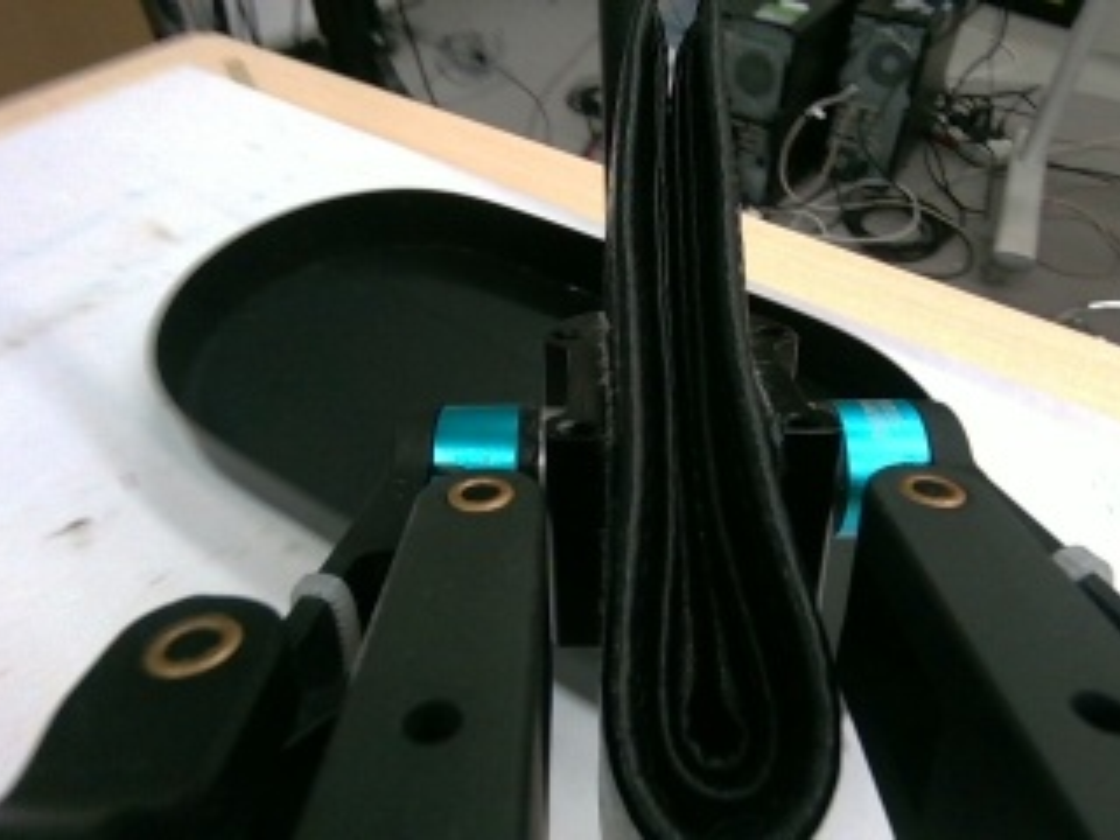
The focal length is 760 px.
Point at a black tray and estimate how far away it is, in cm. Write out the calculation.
Pixel: (369, 316)
Edge pixels: (204, 442), (539, 220)
Size in pixels = sqrt((539 - 204)**2 + (442 - 220)**2) = 402 px
Actual size ~ 15.6 cm
Distance = focal length * actual size / size in pixels = 760 * 15.6 / 402 = 29.5 cm
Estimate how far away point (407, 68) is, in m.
1.999
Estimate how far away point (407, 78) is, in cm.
195.0
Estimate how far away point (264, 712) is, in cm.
5.5
